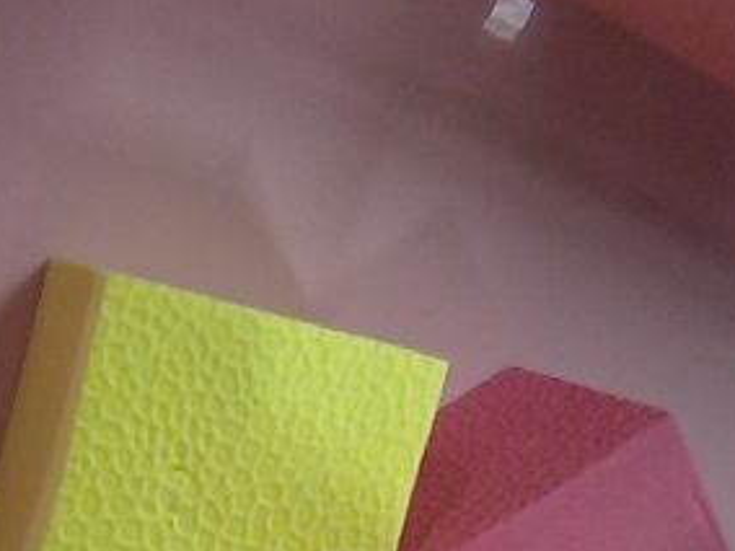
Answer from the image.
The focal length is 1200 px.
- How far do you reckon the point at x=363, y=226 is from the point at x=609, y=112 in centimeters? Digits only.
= 6.8
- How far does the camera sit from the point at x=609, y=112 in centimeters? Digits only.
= 28.8
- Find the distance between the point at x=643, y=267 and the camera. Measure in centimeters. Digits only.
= 29.4
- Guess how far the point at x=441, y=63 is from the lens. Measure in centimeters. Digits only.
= 27.0
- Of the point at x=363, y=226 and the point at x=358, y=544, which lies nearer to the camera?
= point at x=358, y=544
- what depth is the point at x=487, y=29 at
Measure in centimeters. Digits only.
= 27.4
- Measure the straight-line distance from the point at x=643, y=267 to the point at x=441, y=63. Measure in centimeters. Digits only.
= 7.1
